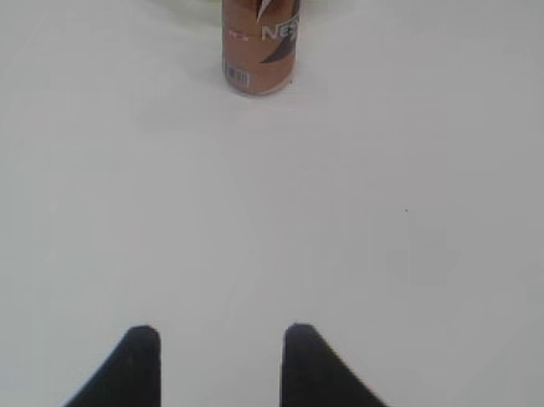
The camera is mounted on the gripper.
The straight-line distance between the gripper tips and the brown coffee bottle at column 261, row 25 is 14.0 inches.
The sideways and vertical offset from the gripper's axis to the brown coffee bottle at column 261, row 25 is 1.3 inches right and 1.5 inches up.
